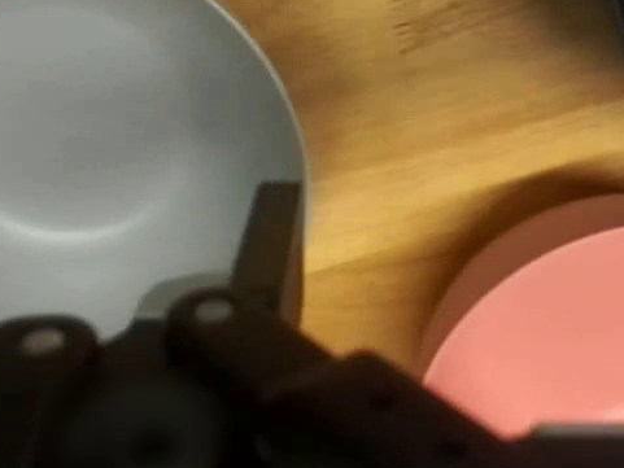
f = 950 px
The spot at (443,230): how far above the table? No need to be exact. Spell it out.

Zero centimetres.

